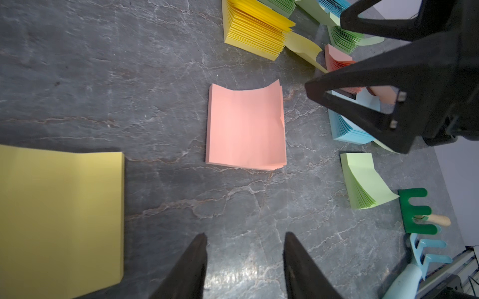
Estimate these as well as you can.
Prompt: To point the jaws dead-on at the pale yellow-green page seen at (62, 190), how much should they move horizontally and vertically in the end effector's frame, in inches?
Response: Move the gripper 4.2 in left and 0.9 in up.

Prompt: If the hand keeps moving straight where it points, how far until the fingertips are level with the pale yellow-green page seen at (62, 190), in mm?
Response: 15 mm along the approach axis.

